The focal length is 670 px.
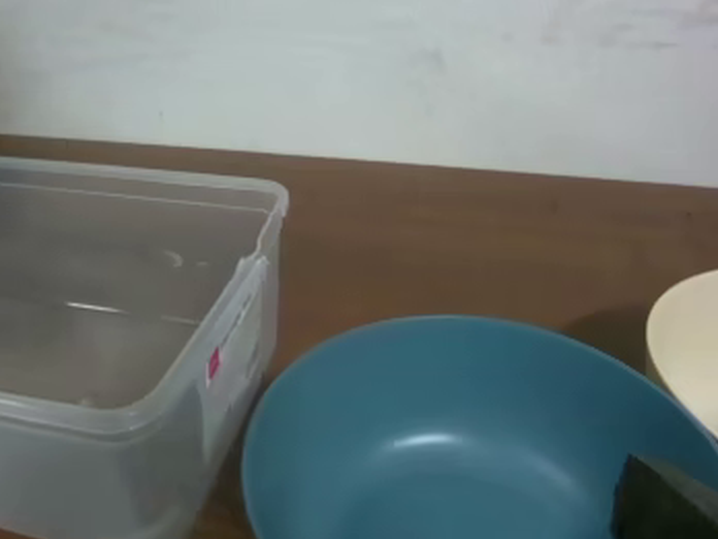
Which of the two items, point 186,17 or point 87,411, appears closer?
point 87,411

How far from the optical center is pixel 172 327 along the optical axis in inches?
16.01

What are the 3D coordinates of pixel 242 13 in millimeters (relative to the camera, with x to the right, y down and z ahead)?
(-104, -228, 582)

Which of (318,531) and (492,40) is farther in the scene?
(492,40)

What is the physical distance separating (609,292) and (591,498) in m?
0.193

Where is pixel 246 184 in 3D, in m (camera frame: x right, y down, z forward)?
(-0.061, -0.045, 0.353)

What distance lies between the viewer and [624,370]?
0.293m

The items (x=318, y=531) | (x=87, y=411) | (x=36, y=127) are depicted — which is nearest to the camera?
(x=87, y=411)

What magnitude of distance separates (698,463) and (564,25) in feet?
1.296

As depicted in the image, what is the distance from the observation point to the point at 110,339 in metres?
0.395

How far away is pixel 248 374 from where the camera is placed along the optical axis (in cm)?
33.6

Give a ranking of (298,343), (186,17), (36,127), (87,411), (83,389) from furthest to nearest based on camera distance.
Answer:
(36,127) > (186,17) > (298,343) > (83,389) > (87,411)

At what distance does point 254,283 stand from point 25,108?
52.7 cm

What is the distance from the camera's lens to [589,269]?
0.486m

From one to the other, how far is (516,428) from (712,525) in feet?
0.800

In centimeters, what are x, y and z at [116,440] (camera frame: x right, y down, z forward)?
(-8.1, 5.7, 21.4)

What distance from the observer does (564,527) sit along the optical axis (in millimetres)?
294

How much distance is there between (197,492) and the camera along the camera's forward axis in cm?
28.5

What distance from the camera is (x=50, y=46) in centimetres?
62.8

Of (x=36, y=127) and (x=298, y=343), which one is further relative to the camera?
(x=36, y=127)

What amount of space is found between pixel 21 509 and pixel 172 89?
46.5 centimetres

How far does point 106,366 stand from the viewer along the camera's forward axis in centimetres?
37.2

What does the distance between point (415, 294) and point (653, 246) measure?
18.4 cm
